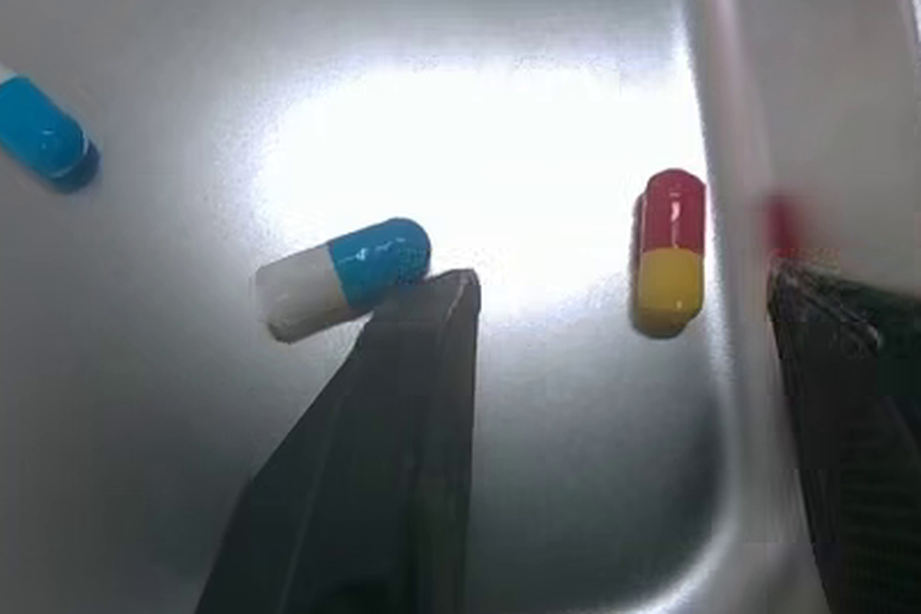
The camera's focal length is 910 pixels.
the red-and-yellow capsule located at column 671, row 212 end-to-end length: 2 centimeters.
